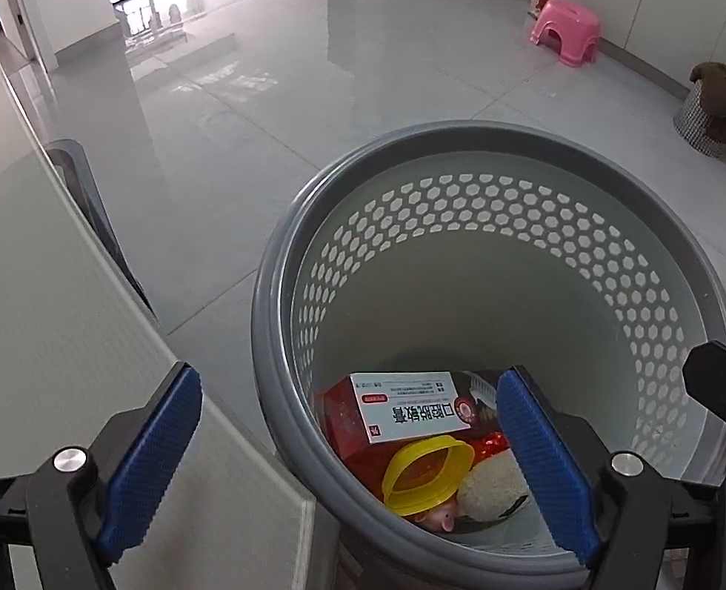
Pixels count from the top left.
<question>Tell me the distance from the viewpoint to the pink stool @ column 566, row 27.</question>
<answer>65.4 in.</answer>
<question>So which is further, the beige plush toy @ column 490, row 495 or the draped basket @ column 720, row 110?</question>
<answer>The draped basket.</answer>
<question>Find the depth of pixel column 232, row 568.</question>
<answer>4.8 in.</answer>
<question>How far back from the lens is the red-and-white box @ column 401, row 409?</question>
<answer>12.3 in.</answer>
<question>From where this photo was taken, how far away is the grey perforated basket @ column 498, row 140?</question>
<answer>10.8 in.</answer>
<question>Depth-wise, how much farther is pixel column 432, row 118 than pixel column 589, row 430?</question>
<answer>53.7 in.</answer>
